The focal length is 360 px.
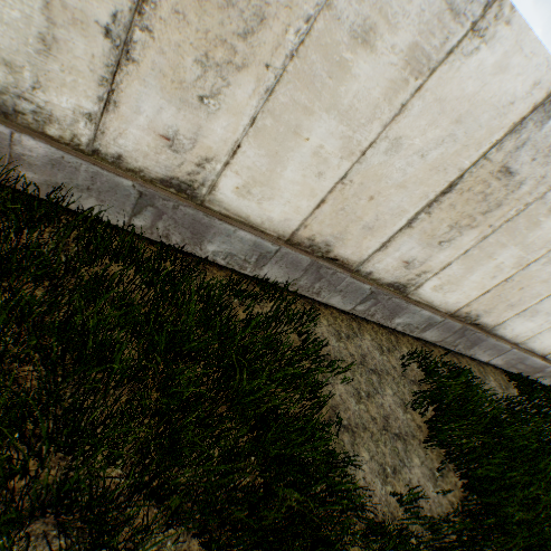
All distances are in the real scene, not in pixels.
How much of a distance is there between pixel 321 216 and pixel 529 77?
7.60 ft

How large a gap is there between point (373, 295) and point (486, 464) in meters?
3.05

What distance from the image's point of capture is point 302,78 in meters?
3.34

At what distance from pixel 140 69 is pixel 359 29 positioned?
6.10ft

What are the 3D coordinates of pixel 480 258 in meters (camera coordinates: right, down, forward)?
(3.00, -0.23, 5.58)

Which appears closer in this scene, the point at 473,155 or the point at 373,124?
the point at 373,124

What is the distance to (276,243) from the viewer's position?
4.65 metres

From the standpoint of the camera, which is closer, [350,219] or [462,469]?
[350,219]

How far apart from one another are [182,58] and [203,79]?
0.23 metres

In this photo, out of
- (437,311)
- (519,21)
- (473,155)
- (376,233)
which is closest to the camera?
(519,21)

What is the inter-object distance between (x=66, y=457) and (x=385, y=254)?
4.41m

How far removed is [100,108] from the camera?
3188 millimetres

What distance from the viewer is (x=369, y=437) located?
455 centimetres

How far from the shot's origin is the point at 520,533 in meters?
4.62

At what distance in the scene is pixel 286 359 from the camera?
4.22m

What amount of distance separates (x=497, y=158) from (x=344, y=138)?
1.87m

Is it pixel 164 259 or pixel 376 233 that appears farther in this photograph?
pixel 376 233

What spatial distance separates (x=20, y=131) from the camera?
10.3ft

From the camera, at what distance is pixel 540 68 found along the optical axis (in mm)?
3683

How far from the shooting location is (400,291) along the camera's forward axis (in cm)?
586

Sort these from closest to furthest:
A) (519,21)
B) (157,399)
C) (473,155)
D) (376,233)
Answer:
(157,399), (519,21), (473,155), (376,233)

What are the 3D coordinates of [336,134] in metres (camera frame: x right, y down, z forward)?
(0.61, -1.42, 3.78)

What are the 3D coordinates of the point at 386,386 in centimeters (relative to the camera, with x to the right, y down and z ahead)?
(167, 171, 554)
